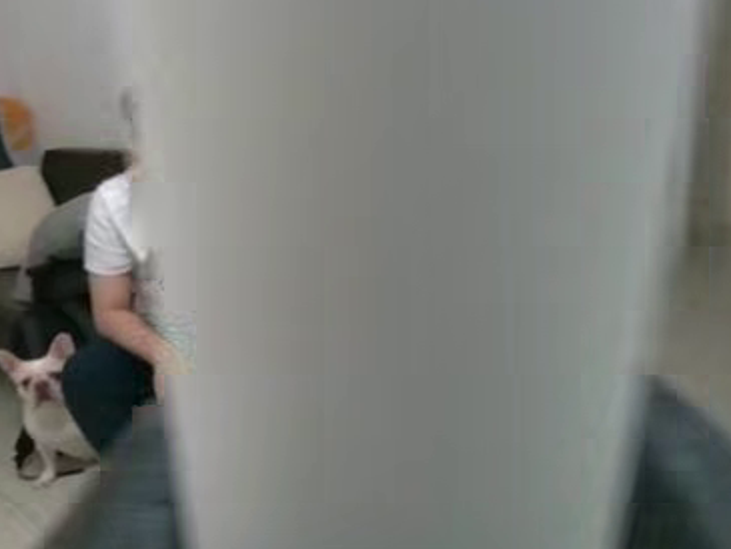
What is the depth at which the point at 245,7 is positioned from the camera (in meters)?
0.04

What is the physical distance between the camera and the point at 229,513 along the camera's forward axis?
0.05 metres

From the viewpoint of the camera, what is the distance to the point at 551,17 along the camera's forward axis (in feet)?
0.14

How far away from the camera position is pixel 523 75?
0.04m

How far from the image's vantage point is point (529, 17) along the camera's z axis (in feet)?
0.14

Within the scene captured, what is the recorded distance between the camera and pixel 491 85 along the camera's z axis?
0.143 feet

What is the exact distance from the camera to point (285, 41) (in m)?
0.04
